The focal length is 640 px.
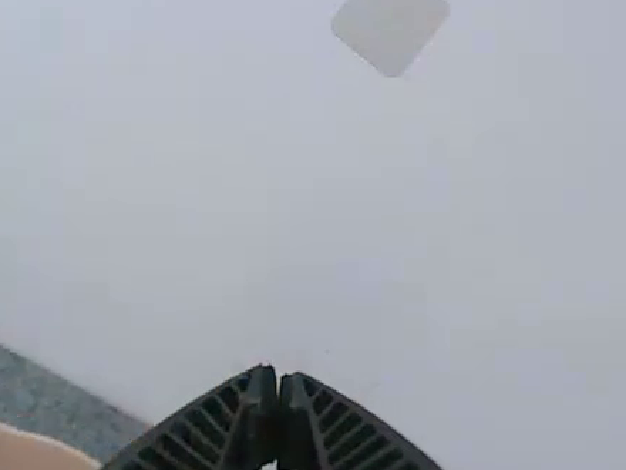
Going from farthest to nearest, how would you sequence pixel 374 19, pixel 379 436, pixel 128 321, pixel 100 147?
pixel 128 321, pixel 100 147, pixel 374 19, pixel 379 436

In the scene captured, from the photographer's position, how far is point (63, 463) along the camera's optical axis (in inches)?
10.85

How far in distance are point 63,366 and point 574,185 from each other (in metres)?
0.434

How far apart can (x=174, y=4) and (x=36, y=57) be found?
10.7 cm

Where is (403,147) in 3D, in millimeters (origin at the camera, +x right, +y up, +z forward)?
(65, 63, 461)

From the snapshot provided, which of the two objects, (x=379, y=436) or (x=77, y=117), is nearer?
(x=379, y=436)

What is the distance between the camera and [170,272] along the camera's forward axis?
19.93 inches

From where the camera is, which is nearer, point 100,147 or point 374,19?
point 374,19

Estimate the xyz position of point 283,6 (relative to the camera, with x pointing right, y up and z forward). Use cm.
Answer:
(-1.9, 15.2, 43.4)

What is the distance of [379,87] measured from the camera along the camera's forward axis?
0.449m

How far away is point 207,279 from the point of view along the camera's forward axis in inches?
19.92

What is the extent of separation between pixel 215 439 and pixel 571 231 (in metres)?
0.428

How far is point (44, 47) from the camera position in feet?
1.501

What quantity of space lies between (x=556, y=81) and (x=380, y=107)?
12.3 centimetres

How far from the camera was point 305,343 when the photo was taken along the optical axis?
0.519 metres

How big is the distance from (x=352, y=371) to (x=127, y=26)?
309 millimetres

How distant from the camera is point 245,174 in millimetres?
475

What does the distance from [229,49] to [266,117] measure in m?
0.052

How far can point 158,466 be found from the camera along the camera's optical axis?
0.095 metres

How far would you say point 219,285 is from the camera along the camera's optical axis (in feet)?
1.664

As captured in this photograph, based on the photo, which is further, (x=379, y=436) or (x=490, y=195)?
(x=490, y=195)

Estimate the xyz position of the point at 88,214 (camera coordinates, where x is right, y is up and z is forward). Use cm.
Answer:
(-17.1, 1.6, 49.5)

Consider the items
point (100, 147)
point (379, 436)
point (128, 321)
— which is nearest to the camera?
point (379, 436)
